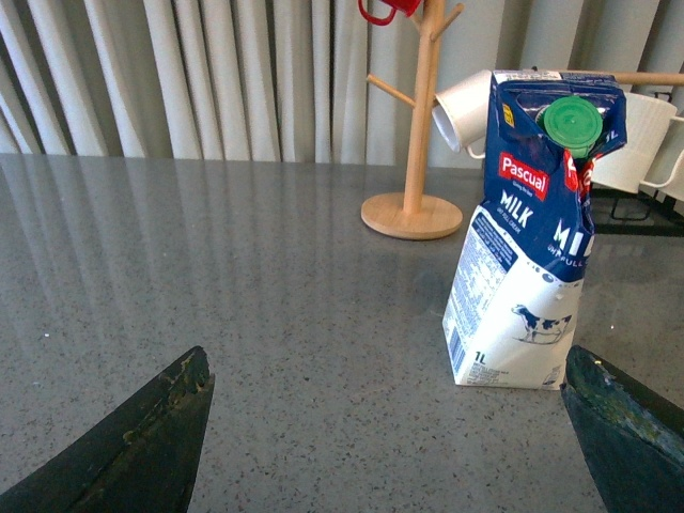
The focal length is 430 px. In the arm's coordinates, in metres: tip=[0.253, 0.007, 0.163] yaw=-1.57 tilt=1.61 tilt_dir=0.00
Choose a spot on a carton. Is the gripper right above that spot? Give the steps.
Carton: pixel (524, 234)
Spot straight below the gripper: below the picture
Error right in the picture ≈ 0.098 m
Error up in the picture ≈ 0.146 m
Picture right, in the arm's axes = (cos(yaw), sin(yaw)) = (cos(-1.57), sin(-1.57)) = (0.001, -1.000)
Picture up, in the arm's axes = (-sin(yaw), cos(yaw)) = (1.000, 0.001)
Move = error right × picture right + error up × picture up = 0.098 × (0.001, -1.000) + 0.146 × (1.000, 0.001) = (0.146, -0.098) m
Target = tip + move = (0.253, 0.007) + (0.146, -0.098) = (0.399, -0.091) m
Length of the move = √(0.146² + (-0.098)²) = 0.176 m
Lined up (within 0.02 m)? 0.176 ≥ 0.02, so no
